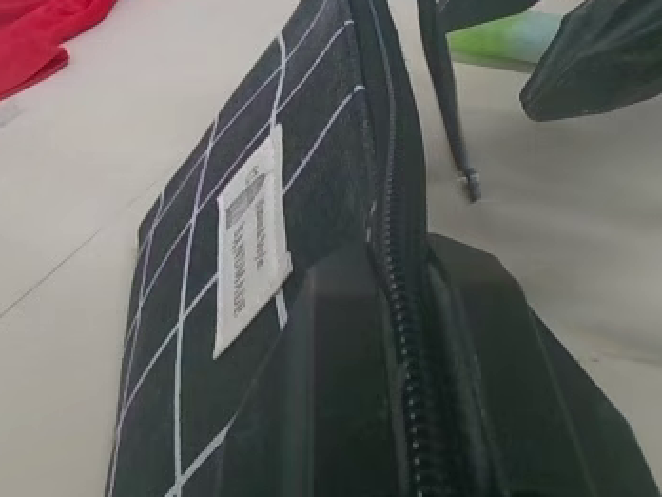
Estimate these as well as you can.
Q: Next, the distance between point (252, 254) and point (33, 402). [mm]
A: About 112 mm.
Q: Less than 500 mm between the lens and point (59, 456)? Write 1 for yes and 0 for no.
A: 1
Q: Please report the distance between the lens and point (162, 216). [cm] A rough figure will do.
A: About 24 cm.
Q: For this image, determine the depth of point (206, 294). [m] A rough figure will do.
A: About 0.16 m.
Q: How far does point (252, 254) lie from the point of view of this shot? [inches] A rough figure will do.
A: About 6 in.
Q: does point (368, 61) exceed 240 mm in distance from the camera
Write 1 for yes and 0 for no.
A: 0
